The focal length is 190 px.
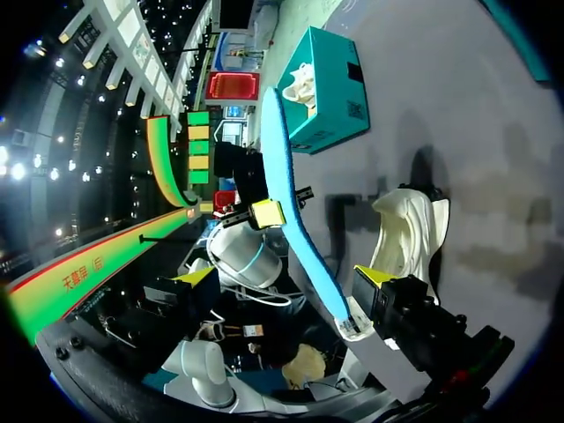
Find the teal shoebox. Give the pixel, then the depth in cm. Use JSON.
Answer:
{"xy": [326, 88], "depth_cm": 33.9}

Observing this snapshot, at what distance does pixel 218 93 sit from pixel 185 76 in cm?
261.3

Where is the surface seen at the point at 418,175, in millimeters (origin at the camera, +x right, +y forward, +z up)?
(231, 265, 47)

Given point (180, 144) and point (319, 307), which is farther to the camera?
point (180, 144)

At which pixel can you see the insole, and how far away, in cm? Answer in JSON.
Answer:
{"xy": [280, 163], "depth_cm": 14.8}

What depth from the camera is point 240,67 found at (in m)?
5.99

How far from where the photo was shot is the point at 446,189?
20.8 centimetres

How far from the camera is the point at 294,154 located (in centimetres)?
90.6

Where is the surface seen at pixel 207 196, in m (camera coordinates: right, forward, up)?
(-3.345, 7.500, 0.247)

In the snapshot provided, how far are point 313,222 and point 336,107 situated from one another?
45.7 centimetres

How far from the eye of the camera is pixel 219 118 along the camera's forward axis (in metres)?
6.96

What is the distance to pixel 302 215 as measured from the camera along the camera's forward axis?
814 mm

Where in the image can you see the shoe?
(410,233)

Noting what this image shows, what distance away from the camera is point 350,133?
1.425 ft

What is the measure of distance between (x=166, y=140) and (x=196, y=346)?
25.076 feet

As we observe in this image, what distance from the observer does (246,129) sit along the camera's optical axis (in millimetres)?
7455

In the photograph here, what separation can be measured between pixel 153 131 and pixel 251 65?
476.0 centimetres

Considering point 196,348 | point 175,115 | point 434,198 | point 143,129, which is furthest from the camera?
point 175,115

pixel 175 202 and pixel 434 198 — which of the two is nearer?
pixel 434 198

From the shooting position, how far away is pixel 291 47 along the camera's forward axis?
3.05 metres
